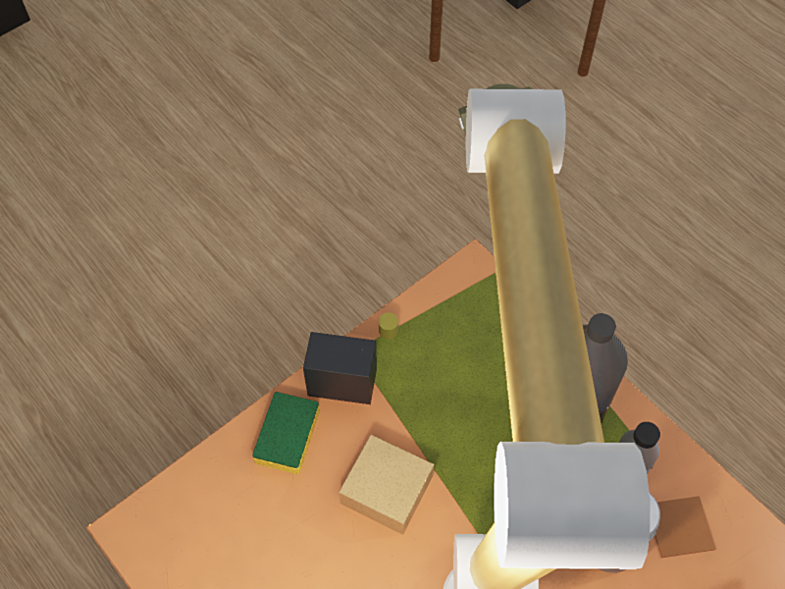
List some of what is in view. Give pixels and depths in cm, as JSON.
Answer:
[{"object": "cylinder", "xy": [388, 325], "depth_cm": 143.3}, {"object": "sponge", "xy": [286, 433], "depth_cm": 135.0}]

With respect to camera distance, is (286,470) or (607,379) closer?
(607,379)

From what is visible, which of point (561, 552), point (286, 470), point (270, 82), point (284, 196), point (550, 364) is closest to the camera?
point (561, 552)

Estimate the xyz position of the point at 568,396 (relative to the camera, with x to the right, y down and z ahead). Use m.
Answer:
(0.121, 0.070, 0.683)

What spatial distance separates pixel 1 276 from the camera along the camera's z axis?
2.23 meters

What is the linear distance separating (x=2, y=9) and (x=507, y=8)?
4.286 ft

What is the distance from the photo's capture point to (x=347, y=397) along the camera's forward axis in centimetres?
138.8

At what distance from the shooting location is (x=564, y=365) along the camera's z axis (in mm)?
704

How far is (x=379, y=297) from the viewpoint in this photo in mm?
2201

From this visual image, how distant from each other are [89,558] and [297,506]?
0.77 metres

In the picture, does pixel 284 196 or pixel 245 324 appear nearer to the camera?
pixel 245 324

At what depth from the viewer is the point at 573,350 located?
0.72m

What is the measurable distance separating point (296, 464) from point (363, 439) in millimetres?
104

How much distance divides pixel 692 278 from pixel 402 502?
3.904 ft

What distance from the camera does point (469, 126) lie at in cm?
96.3

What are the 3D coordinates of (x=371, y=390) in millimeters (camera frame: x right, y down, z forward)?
(-29, 132, 1380)

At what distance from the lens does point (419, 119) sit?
246.0 centimetres

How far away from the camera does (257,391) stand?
2.09 m
